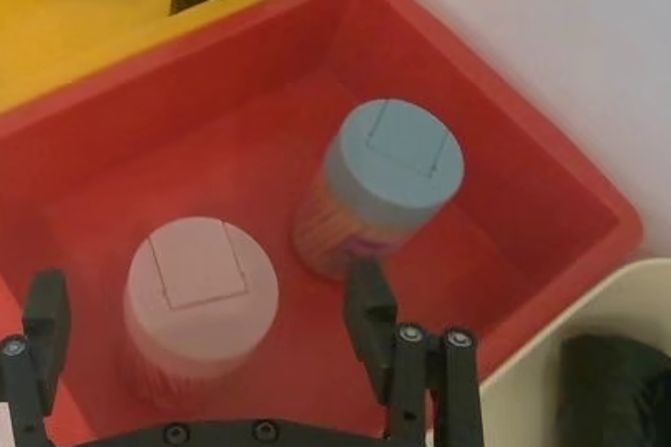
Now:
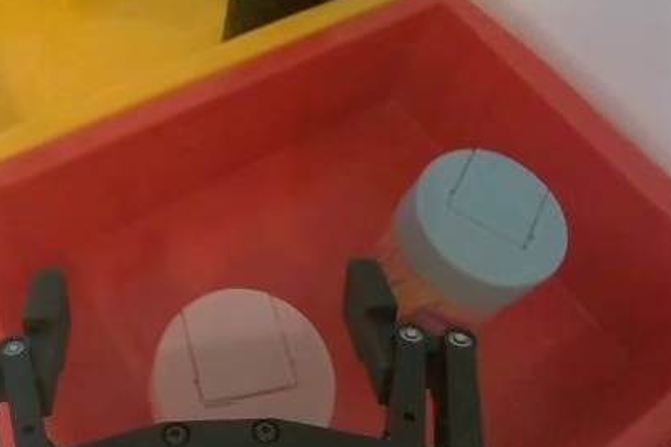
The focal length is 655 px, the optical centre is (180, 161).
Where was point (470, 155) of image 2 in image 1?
[384, 104]
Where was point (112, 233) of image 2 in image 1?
[78, 190]
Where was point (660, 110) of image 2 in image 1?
[541, 64]
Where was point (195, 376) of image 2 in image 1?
[162, 288]
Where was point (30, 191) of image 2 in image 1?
[8, 149]
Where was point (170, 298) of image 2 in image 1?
[133, 244]
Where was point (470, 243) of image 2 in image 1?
[385, 174]
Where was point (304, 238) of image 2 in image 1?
[249, 188]
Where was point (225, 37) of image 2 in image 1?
[172, 11]
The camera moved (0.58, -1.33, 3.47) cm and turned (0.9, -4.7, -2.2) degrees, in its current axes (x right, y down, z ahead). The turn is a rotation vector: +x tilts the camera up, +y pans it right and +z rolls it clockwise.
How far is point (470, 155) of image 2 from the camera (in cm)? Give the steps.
In image 1: (384, 104)
Lens distortion: small
Corrected for the turn = (384, 104) rotated by (-0.9, 4.7, 2.2) degrees = (446, 122)
Shift in y = 122 − 155 = -33 px
Pixels from centre = 122 − 161 = -39 px
Depth = (focal length × move down − pixels from centre × move ahead) ÷ shift = (655 × (-1.33) − (-39) × 3.47) ÷ (-33) = (-871.15 − (-135.33)) ÷ (-33) = -735.82 ÷ (-33) = 22.3 cm
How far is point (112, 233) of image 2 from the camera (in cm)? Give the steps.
In image 1: (78, 190)
Lens distortion: small
Corrected for the turn = (78, 190) rotated by (-0.9, 4.7, 2.2) degrees = (131, 197)
Shift in y = 197 − 233 = -36 px
Pixels from centre = 197 − 161 = 36 px
Depth = (focal length × move down − pixels from centre × move ahead) ÷ shift = (655 × (-1.33) − 36 × 3.47) ÷ (-36) = (-871.15 − 124.92) ÷ (-36) = -996.07 ÷ (-36) = 27.7 cm
